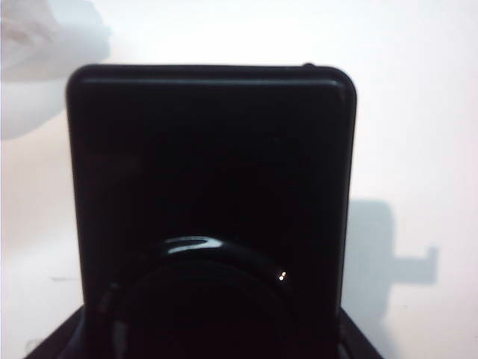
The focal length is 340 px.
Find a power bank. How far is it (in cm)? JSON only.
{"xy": [209, 194], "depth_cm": 8.6}
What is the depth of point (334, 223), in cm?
8.7
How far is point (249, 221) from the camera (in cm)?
8.7
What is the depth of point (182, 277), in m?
0.09
